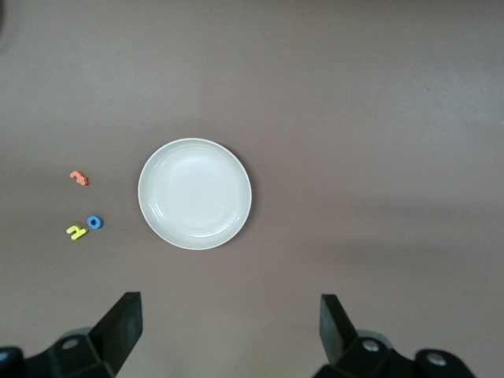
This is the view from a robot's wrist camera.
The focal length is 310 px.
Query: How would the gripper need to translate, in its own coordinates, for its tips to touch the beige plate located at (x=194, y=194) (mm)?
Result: Left 92 mm, up 8 mm, forward 391 mm.
